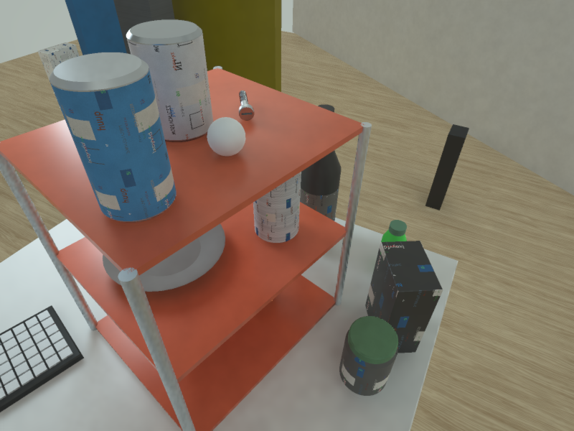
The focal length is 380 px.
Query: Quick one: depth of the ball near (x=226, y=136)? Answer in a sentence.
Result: The camera is separated from the ball near (x=226, y=136) by 381mm.
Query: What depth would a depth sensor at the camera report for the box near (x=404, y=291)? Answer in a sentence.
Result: The box near (x=404, y=291) lies at roughly 518mm from the camera.
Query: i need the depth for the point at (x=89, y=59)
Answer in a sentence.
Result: The camera sees the point at (x=89, y=59) at a depth of 279mm.
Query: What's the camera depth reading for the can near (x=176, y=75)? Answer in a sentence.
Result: The camera depth at the can near (x=176, y=75) is 379mm.
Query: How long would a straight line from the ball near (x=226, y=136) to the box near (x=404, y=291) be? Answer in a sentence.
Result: The distance of the ball near (x=226, y=136) from the box near (x=404, y=291) is about 315mm.
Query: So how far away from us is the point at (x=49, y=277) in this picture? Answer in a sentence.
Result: Relative to the camera, the point at (x=49, y=277) sits at a depth of 735mm.
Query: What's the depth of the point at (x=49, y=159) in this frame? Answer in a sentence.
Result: The point at (x=49, y=159) is at a depth of 400mm.
